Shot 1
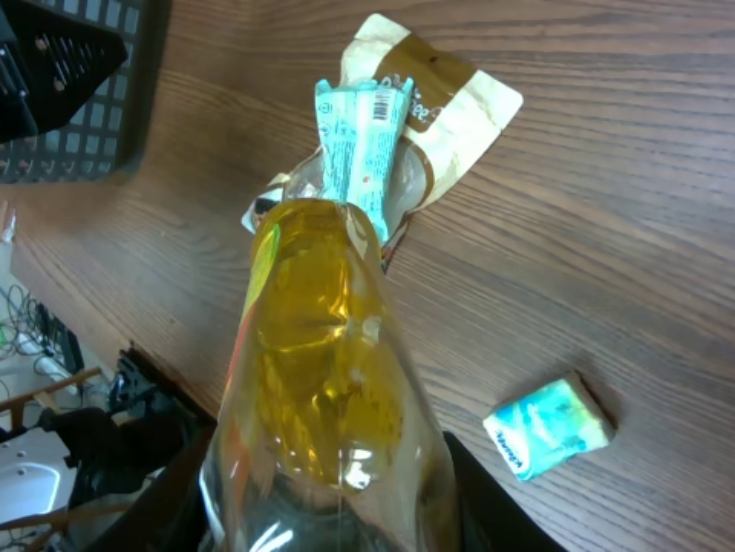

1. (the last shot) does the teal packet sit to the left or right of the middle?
right
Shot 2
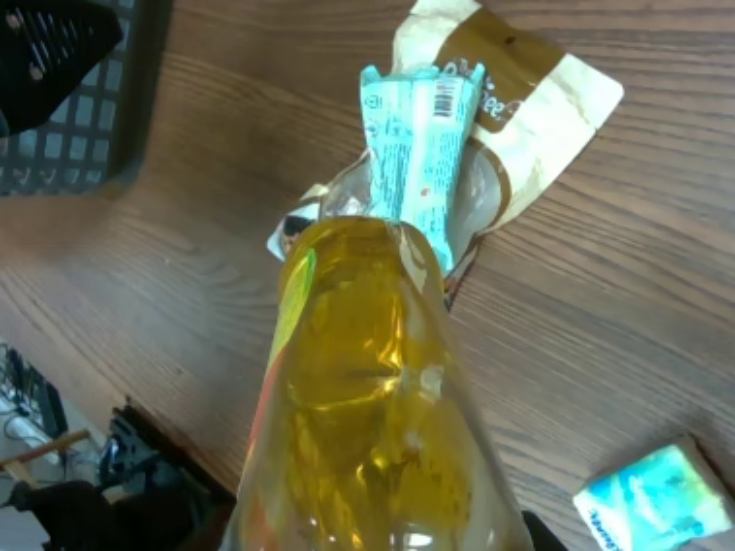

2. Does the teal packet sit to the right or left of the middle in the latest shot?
right
